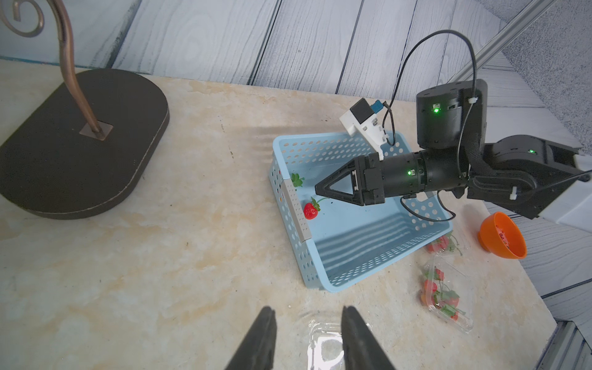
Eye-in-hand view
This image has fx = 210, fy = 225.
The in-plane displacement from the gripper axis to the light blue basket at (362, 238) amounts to 114mm right and 154mm down.
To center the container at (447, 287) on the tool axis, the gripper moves 289mm right and 253mm down.
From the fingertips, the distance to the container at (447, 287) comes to 444mm.
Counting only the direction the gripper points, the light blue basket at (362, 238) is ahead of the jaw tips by 239mm.
